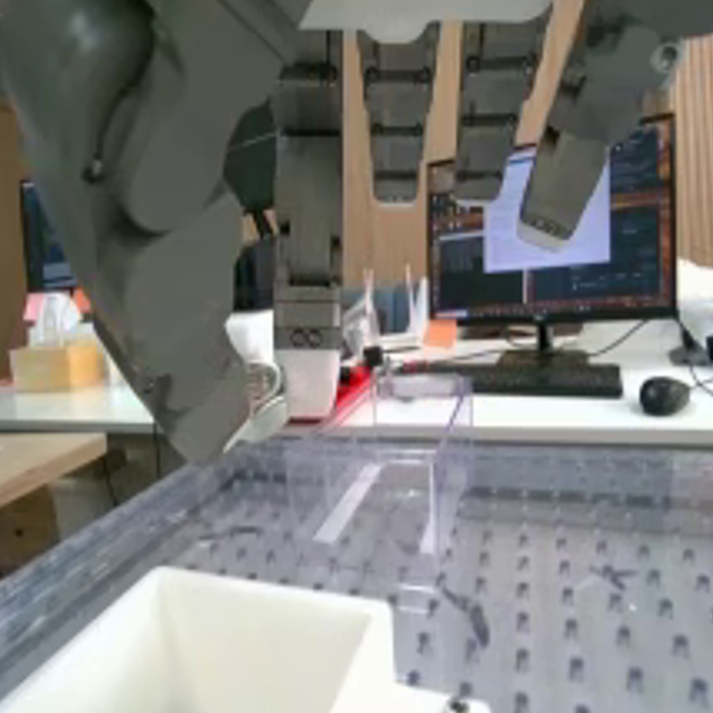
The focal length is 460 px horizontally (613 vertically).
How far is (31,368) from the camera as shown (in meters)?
1.457

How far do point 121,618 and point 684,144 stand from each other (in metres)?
2.623

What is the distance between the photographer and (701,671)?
0.668 feet

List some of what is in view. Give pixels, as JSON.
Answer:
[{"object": "open white container", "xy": [241, 638]}, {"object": "larger nut", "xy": [261, 384]}]

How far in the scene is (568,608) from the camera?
0.248 meters

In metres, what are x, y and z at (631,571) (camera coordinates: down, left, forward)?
(0.098, -0.166, 0.269)

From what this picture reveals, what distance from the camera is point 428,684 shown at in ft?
0.698

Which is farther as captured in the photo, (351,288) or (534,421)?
(351,288)

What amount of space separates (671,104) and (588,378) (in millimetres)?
1842

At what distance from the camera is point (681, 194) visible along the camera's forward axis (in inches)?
82.26

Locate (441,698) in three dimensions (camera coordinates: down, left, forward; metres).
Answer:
(0.110, -0.036, 0.194)

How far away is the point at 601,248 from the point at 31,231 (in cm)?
175.6

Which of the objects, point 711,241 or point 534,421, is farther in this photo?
point 711,241

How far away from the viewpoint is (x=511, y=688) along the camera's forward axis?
206 mm

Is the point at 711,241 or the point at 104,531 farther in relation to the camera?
the point at 711,241

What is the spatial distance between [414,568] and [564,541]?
107mm

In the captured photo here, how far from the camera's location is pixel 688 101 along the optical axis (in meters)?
2.049

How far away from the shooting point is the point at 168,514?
16.60 inches
